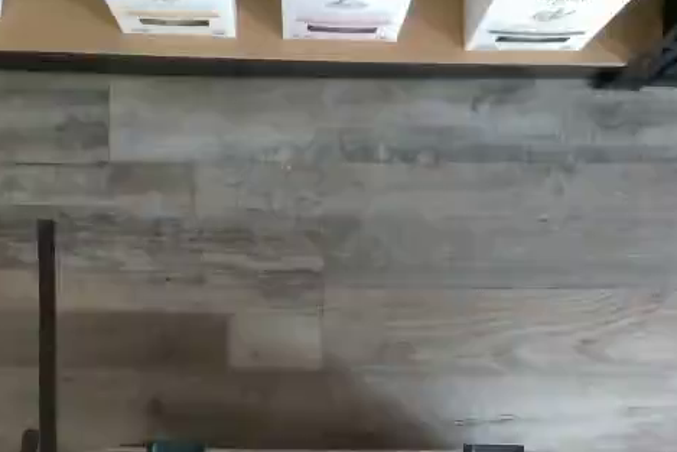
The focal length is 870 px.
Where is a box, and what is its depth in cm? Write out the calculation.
Location: (520, 9)
Endpoints: (465, 10), (619, 10)
Size in pixels = 619 - 465 = 154 px
Actual size ≈ 15.2 cm
Distance = focal length × actual size / size in pixels = 870 × 15.2 / 154 = 85.9 cm
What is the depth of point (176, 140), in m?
0.997
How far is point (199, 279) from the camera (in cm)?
99.7
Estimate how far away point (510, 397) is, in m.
0.988
